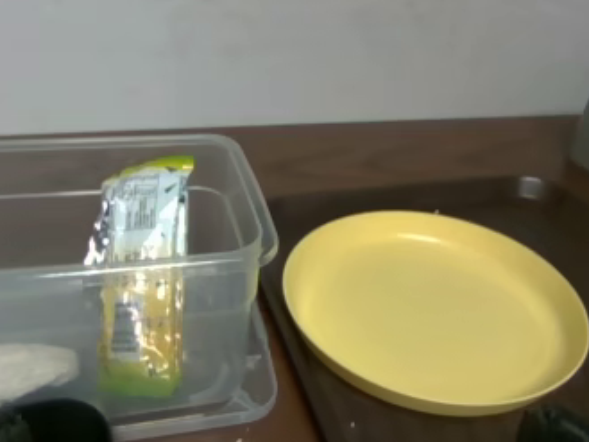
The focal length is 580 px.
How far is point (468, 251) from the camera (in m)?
0.418
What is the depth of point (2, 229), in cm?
35.0
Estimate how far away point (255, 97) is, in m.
0.606
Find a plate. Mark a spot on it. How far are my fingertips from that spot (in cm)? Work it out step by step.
Where the fingertips would meet: pixel (267, 438), depth ≈ 9.5 cm
Plate: pixel (441, 317), depth ≈ 36.5 cm
Forward = object depth − fingertip depth = 36.5 − 9.5 = 27.0 cm
Right of the fingertips ≈ 10.7 cm
Down from the fingertips ≈ 2.0 cm
Straight-line distance = √(forward² + right² + down²) = √(27.0² + 10.7² + 2.0²) = 29.1 cm
